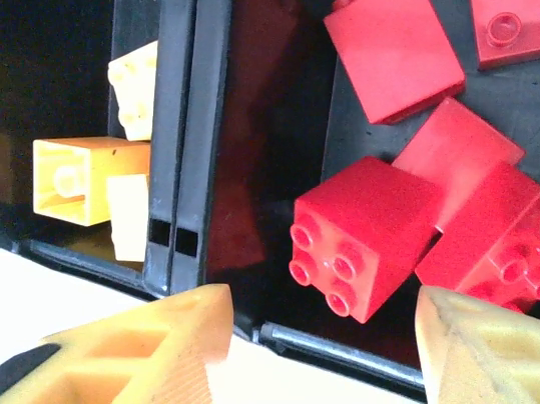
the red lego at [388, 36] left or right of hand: Right
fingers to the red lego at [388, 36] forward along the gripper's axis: 6 centimeters
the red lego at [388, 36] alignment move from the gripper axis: 2 centimeters to the right, then 5 centimeters up
